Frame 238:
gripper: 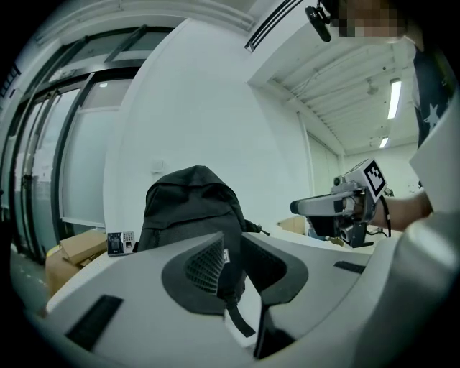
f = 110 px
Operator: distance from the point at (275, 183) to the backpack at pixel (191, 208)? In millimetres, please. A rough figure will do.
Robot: 1043mm
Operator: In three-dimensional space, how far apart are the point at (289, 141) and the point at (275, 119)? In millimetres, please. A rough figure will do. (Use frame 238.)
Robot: 362mm
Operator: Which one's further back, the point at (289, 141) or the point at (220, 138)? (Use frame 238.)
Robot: the point at (289, 141)
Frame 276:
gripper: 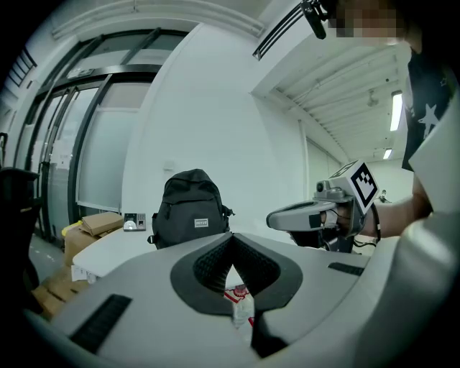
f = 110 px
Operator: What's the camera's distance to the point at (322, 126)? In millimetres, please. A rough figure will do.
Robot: 1968mm
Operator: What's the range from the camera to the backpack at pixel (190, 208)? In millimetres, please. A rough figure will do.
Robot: 401mm
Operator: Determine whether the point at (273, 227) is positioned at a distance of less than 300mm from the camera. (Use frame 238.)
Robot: no
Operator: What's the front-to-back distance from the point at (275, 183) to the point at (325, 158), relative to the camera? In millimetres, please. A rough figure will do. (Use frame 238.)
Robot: 1302mm
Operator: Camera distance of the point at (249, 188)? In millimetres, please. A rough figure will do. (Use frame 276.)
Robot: 1166mm
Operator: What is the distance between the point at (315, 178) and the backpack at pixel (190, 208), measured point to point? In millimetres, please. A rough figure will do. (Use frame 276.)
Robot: 2715mm
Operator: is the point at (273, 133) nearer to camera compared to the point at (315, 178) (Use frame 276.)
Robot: yes
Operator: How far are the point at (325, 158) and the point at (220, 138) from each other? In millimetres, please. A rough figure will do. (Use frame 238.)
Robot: 3138mm
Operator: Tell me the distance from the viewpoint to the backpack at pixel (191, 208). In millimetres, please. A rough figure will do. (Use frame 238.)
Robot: 254mm
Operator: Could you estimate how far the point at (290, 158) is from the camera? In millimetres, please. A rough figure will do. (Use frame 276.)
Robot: 1501mm
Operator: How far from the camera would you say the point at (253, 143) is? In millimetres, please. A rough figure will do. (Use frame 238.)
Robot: 1034mm
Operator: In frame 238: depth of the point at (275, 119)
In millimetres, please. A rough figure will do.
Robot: 1241mm
